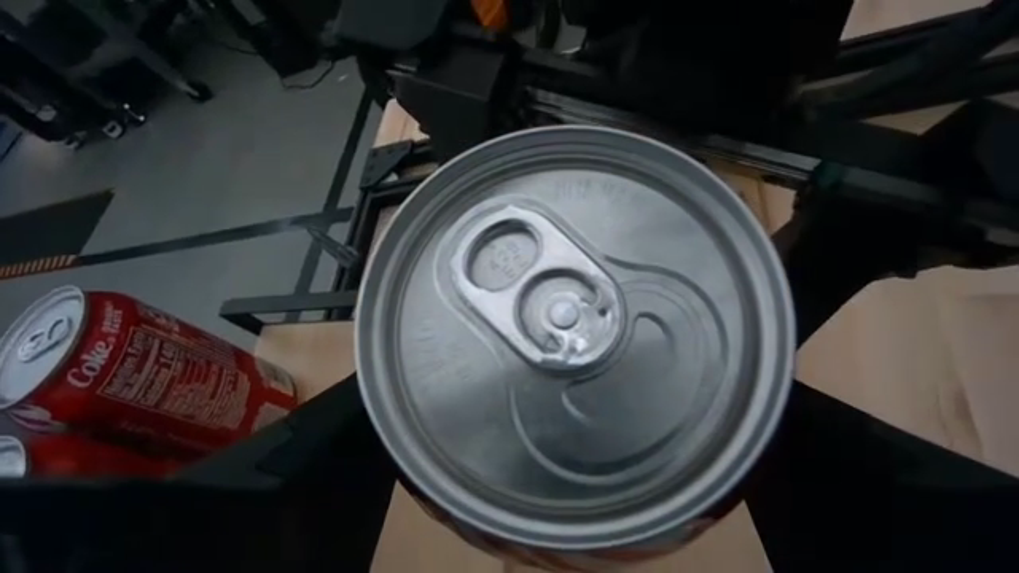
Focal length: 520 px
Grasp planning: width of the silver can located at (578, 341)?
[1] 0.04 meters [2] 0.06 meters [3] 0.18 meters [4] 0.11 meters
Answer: 2
